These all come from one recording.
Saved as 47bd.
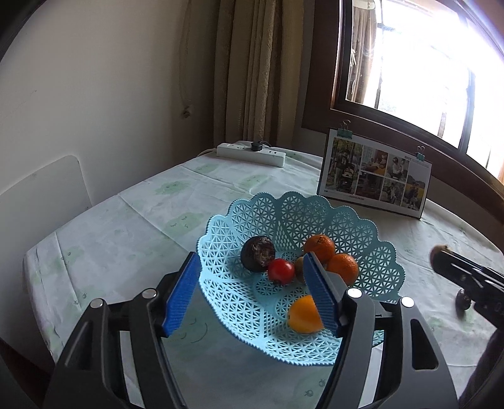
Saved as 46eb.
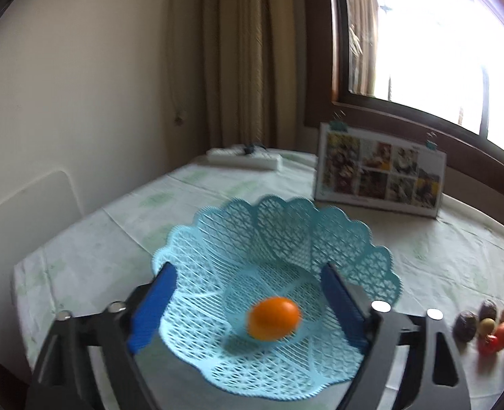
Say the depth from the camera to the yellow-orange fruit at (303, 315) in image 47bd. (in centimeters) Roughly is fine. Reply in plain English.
The depth of the yellow-orange fruit at (303, 315) in image 47bd is 14 centimetres.
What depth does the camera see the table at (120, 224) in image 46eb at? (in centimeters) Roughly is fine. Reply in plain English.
The distance between the lens and the table at (120, 224) in image 46eb is 30 centimetres.
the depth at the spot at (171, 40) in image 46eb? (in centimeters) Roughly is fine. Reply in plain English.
The z-distance from the camera to the spot at (171, 40) in image 46eb is 56 centimetres.
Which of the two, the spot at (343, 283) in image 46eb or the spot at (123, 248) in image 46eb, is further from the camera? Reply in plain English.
Out of the spot at (343, 283) in image 46eb and the spot at (123, 248) in image 46eb, the one further from the camera is the spot at (123, 248) in image 46eb.
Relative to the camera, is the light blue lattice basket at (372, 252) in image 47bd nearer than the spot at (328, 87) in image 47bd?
Yes.
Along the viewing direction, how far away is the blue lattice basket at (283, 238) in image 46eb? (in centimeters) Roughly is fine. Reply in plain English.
The scene depth at the blue lattice basket at (283, 238) in image 46eb is 25 centimetres.
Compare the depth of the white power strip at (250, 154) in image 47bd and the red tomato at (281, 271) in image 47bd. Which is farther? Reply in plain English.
Of the white power strip at (250, 154) in image 47bd and the red tomato at (281, 271) in image 47bd, the one farther from the camera is the white power strip.
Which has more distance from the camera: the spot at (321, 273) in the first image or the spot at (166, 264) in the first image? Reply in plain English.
Comparing the spot at (321, 273) in the first image and the spot at (166, 264) in the first image, the more distant object is the spot at (166, 264) in the first image.
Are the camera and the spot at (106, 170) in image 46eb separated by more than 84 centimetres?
No.
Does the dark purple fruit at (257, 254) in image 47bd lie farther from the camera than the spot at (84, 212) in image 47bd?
No.
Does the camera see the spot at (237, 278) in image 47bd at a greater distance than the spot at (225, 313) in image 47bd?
Yes.
